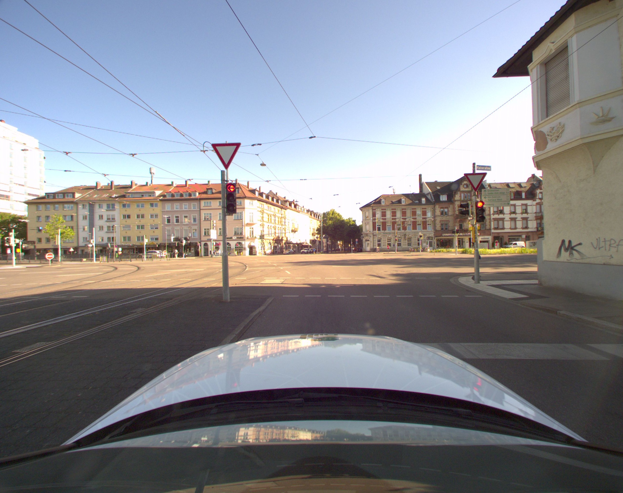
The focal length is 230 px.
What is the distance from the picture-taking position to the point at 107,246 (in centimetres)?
5727

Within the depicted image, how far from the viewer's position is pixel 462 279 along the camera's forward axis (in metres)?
9.91

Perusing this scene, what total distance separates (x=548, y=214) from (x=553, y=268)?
1.68m

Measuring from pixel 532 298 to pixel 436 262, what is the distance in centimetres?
1294

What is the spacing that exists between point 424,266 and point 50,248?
8591cm

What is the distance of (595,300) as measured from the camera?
5.68 m

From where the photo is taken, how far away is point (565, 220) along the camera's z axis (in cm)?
689

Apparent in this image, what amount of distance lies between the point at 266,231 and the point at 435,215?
4374cm

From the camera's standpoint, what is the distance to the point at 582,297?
19.6ft

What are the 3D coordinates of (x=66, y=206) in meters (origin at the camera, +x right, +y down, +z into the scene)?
(-63.12, -9.63, 58.96)

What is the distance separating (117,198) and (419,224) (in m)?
77.9

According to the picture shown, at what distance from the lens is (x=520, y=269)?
13278 mm

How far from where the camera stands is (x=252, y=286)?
27.5ft

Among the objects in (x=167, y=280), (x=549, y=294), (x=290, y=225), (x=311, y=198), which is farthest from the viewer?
(x=290, y=225)

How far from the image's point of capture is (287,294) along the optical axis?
24.1ft

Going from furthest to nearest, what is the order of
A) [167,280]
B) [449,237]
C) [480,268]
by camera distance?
[449,237] → [480,268] → [167,280]

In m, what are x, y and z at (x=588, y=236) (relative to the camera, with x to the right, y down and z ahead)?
(7.37, -0.22, 6.31)

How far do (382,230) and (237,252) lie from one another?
120ft

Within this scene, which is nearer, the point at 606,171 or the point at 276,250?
the point at 606,171

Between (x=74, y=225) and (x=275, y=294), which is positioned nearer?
(x=275, y=294)

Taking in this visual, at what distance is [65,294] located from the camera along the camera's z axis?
797 centimetres

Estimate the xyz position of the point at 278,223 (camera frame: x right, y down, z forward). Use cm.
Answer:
(-1158, -648, 7204)

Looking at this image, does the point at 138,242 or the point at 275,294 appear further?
the point at 138,242
